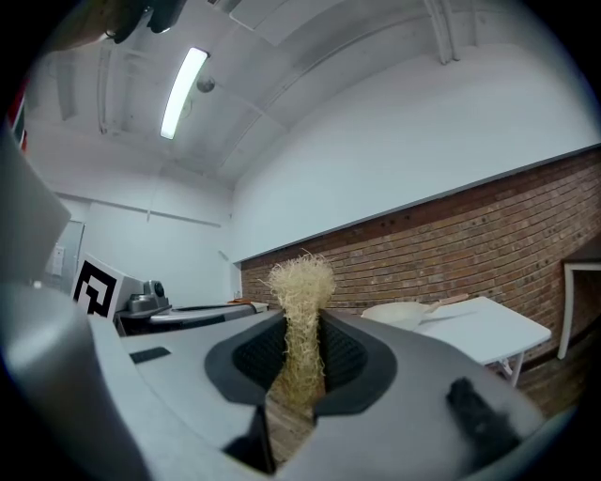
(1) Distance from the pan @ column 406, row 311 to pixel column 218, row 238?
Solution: I'd say 2.87 m.
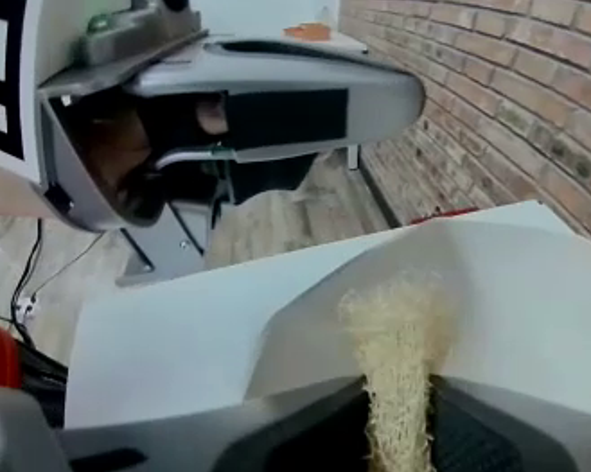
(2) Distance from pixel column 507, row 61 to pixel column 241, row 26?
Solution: I'd say 2.12 m.
